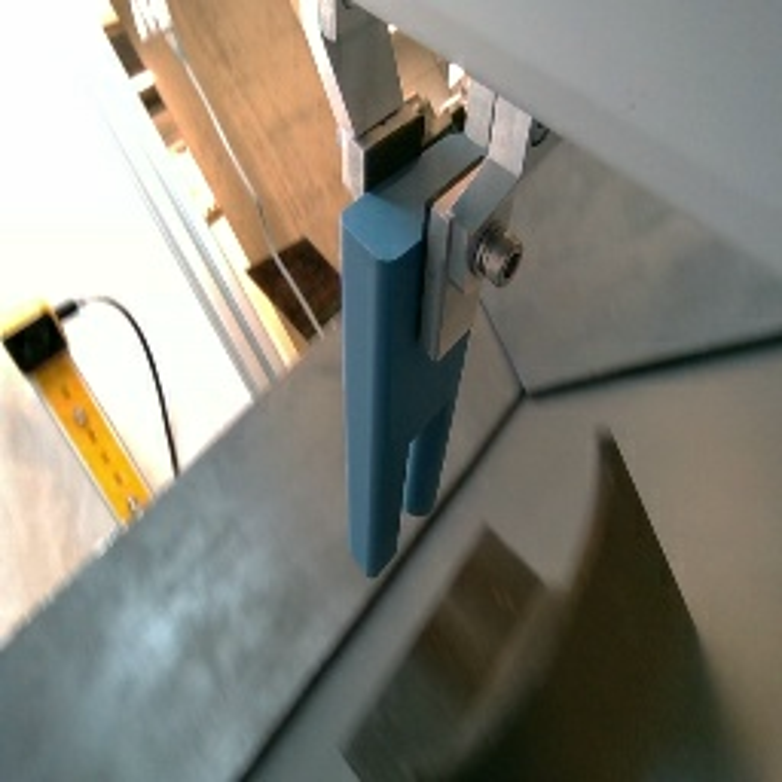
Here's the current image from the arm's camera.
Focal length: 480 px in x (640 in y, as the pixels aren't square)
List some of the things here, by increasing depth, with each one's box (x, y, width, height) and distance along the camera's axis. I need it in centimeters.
- brown curved object: [345, 437, 394, 345], 23.1 cm
- yellow metal bar: [3, 305, 150, 220], 45.5 cm

